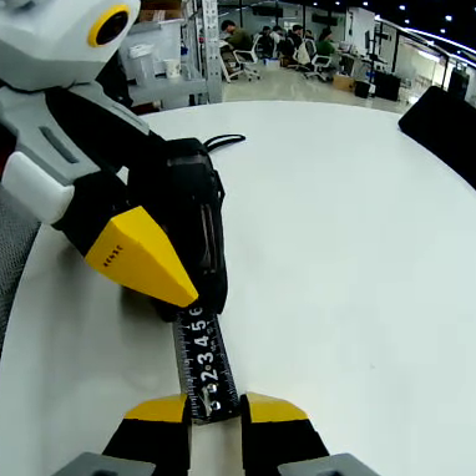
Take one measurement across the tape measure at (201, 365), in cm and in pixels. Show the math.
Physical span ≈ 2.3 cm
Edges: (180, 371), (227, 358)
Span in the image = √((227 − 180)² + (371 − 358)²) = 49 px
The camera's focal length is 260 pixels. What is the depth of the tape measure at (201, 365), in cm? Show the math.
Depth = focal length × physical span ÷ span in the image = 260 × 2.3 ÷ 49 = 12.2 cm
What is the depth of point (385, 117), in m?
0.41
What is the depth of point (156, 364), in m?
0.14
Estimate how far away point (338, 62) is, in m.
2.91
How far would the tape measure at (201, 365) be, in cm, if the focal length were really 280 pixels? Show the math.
Depth = focal length × physical span ÷ span in the image = 280 × 2.3 ÷ 49 = 13.1 cm
